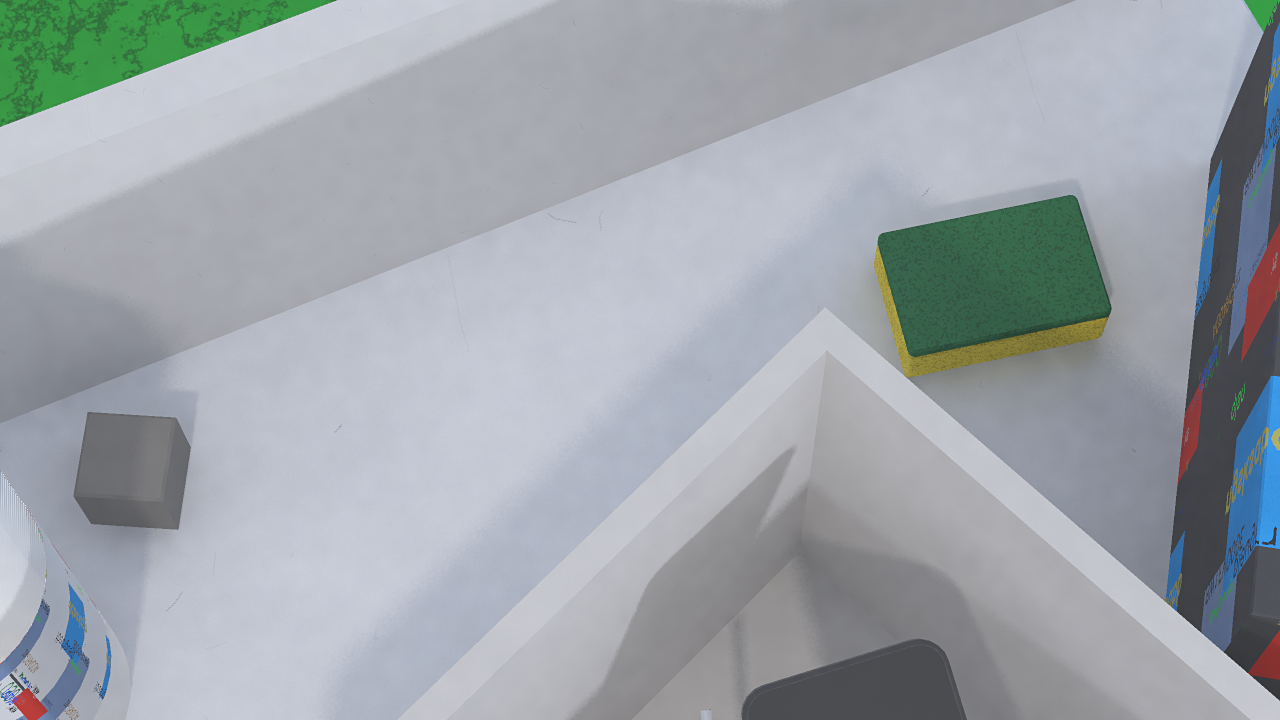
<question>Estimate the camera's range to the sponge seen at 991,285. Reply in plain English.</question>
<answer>Estimated at 109.7 cm.</answer>
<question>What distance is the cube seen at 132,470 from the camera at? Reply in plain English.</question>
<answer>Approximately 106.1 cm.</answer>
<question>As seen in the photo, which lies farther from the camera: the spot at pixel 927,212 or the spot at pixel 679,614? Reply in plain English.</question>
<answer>the spot at pixel 927,212</answer>
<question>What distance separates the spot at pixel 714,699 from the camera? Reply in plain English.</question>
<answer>Somewhere near 105.6 cm.</answer>
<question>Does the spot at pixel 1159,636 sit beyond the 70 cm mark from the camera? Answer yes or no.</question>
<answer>Yes</answer>
